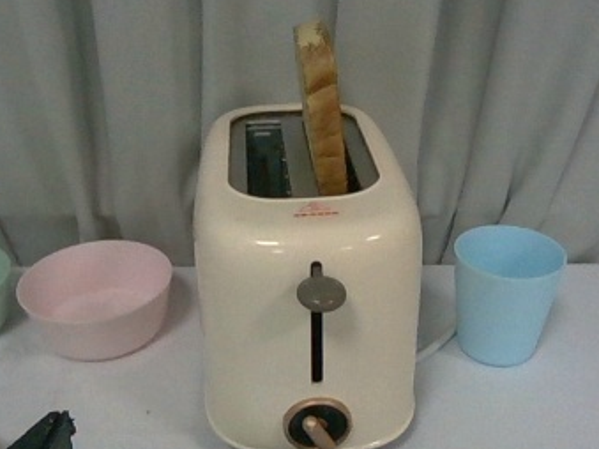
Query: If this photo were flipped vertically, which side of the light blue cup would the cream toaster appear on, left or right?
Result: left
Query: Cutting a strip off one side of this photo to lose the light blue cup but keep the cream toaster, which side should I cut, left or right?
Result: right
